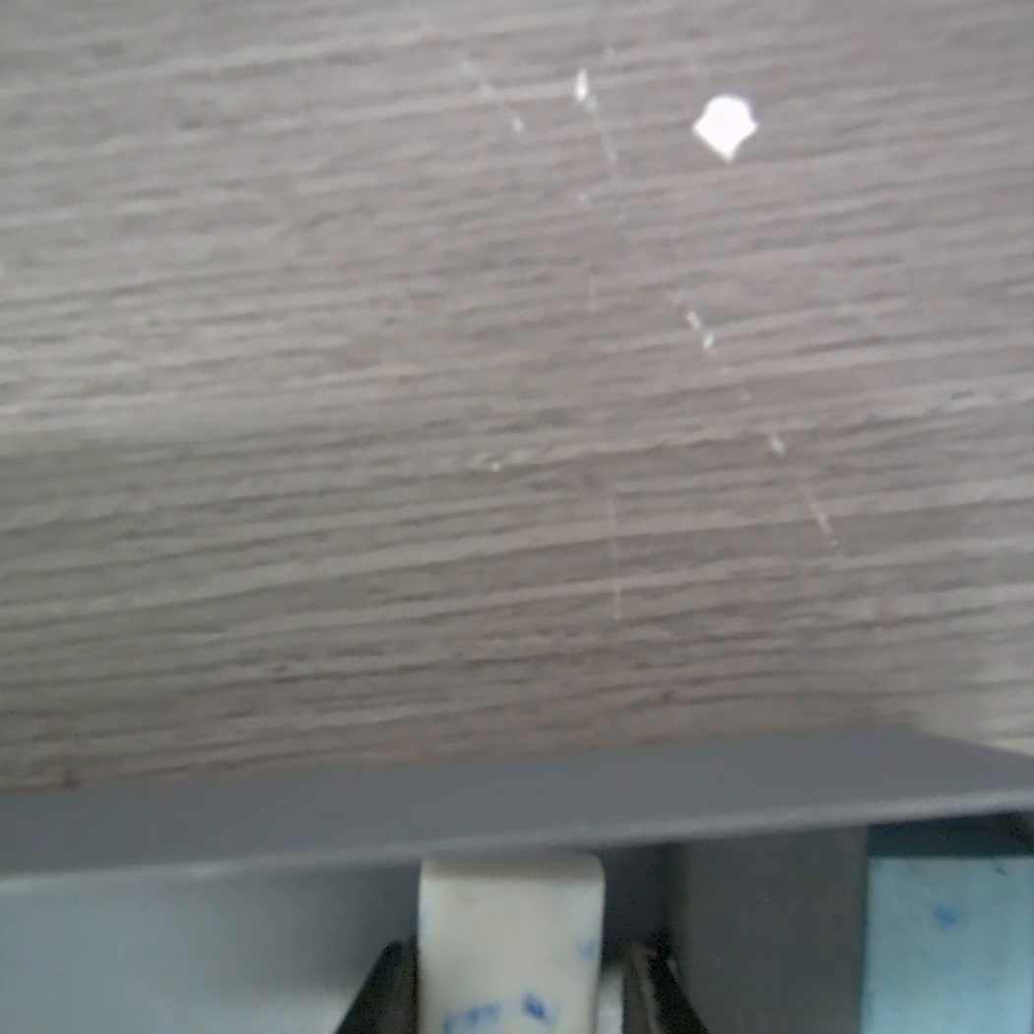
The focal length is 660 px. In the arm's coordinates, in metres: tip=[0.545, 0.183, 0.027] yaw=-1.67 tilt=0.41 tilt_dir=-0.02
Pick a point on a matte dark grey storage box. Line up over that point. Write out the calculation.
Matte dark grey storage box: pixel (26, 987)
Where the gripper would land: (545, 971)
Offset right in the image ≈ -0.081 m
Offset up in the image ≈ -0.007 m
Image right, in the arm's axes = (cos(yaw), sin(yaw)) = (cos(-1.67), sin(-1.67)) = (-0.099, -0.995)
Image up, in the arm's axes = (-sin(yaw), cos(yaw)) = (0.995, -0.099)
Move = offset right × image right + offset up × image up = -0.081 × (-0.099, -0.995) + (-0.007) × (0.995, -0.099) = (0.001, 0.081) m
Goal = tip + move = (0.545, 0.183) + (0.001, 0.081) = (0.546, 0.264) m
Distance to move = √(0.001² + 0.081²) = 0.081 m
Lined up to begin with (within 0.02 m)? 0.081 ≥ 0.02, so no
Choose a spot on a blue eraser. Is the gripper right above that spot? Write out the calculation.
Blue eraser: pixel (957, 875)
Where the gripper would land: (545, 971)
Offset right in the image ≈ 0.054 m
Offset up in the image ≈ 0.017 m
Image right, in the arm's axes = (cos(yaw), sin(yaw)) = (cos(-1.67), sin(-1.67)) = (-0.099, -0.995)
Image up, in the arm's axes = (-sin(yaw), cos(yaw)) = (0.995, -0.099)
Move = offset right × image right + offset up × image up = 0.054 × (-0.099, -0.995) + 0.017 × (0.995, -0.099) = (0.012, -0.055) m
Goal = tip + move = (0.545, 0.183) + (0.012, -0.055) = (0.557, 0.128) m
Distance to move = √(0.012² + (-0.055)²) = 0.056 m
Lined up (within 0.02 m)? 0.056 ≥ 0.02, so no
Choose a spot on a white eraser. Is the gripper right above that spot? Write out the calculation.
White eraser: pixel (504, 917)
Where the gripper would land: (545, 971)
Offset right in the image ≈ -0.004 m
Offset up in the image ≈ 0.015 m
Image right, in the arm's axes = (cos(yaw), sin(yaw)) = (cos(-1.67), sin(-1.67)) = (-0.099, -0.995)
Image up, in the arm's axes = (-sin(yaw), cos(yaw)) = (0.995, -0.099)
Move = offset right × image right + offset up × image up = -0.004 × (-0.099, -0.995) + 0.015 × (0.995, -0.099) = (0.015, 0.002) m
Goal = tip + move = (0.545, 0.183) + (0.015, 0.002) = (0.560, 0.185) m
Distance to move = √(0.015² + 0.002²) = 0.015 m
Lined up (within 0.02 m)? 0.015 < 0.02, so yes
